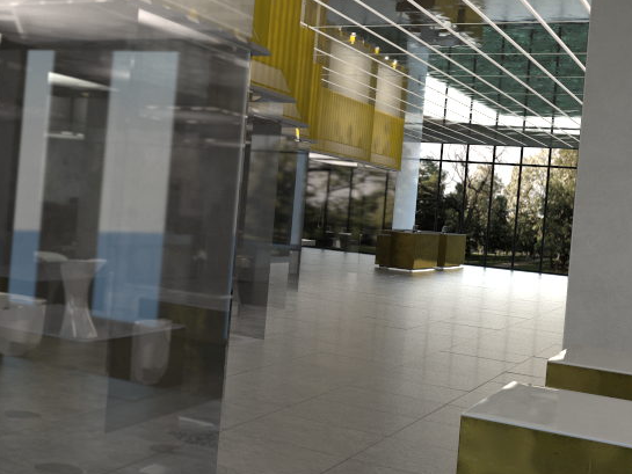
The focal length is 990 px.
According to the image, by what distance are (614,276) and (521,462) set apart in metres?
6.12

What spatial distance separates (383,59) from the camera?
2502cm

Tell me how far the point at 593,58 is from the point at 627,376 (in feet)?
14.1

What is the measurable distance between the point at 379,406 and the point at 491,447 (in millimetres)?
6216

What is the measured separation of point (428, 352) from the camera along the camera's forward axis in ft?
56.5

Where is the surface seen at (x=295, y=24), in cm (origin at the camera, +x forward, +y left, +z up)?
(1613, 33, 339)

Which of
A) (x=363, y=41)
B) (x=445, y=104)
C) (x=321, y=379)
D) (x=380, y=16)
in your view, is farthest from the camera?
(x=445, y=104)

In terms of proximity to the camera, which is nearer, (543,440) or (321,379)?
(543,440)

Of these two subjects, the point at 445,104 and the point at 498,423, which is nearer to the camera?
the point at 498,423

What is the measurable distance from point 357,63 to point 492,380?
12.6m

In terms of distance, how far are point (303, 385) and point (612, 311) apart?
3535 millimetres

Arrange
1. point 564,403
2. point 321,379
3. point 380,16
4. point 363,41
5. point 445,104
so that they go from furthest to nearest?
point 445,104, point 363,41, point 380,16, point 321,379, point 564,403

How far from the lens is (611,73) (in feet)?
37.9

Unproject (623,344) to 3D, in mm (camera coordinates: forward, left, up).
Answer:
(11525, -3040, -1092)

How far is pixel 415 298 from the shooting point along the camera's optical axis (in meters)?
28.1

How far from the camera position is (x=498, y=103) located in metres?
33.7

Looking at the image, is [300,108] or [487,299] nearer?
[300,108]

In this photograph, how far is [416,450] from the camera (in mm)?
10038

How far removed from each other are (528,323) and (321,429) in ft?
48.1

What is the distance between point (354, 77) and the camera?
1125 inches

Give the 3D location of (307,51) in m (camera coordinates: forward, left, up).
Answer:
(21.12, 0.18, 3.87)

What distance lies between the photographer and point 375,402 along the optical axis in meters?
12.2

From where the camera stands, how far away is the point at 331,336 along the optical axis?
17.8 meters
